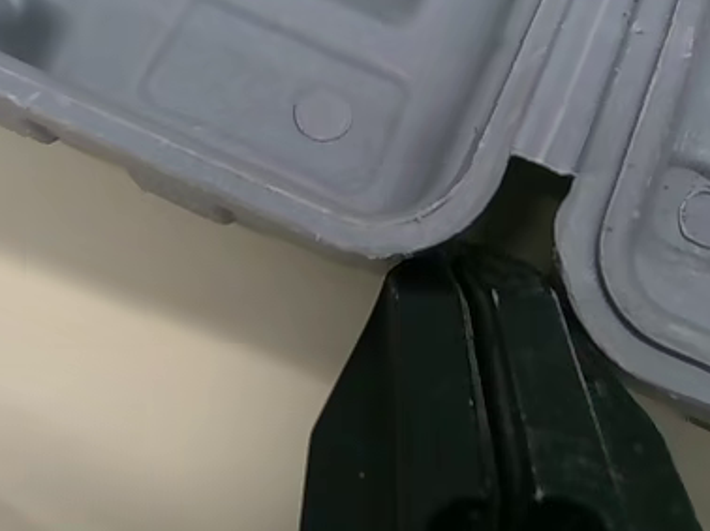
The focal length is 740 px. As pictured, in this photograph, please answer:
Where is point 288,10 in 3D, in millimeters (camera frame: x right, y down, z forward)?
(-9, -35, 100)

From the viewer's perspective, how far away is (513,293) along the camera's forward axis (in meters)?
0.075

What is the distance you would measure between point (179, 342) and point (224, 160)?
0.101 ft

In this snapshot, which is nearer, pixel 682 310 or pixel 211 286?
pixel 682 310

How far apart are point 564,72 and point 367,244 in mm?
30

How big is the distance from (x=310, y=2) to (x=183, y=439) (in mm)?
61

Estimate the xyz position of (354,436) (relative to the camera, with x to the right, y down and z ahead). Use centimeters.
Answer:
(0.0, 1.4, 6.5)

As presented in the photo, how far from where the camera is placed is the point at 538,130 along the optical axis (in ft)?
0.259

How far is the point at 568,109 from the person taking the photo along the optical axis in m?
0.079

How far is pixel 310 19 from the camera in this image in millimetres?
100

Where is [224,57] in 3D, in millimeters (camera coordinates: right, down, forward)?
(-17, -28, 98)

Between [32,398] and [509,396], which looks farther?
[32,398]

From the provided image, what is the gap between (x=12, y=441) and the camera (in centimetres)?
10.2

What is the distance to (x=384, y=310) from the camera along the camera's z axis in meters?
0.073

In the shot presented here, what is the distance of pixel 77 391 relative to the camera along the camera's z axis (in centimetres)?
10.2

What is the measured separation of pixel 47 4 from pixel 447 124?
55 mm

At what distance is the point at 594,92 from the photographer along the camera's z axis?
8.0 centimetres

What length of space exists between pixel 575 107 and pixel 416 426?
0.040 metres

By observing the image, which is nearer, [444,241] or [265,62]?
[444,241]

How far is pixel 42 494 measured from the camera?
100mm
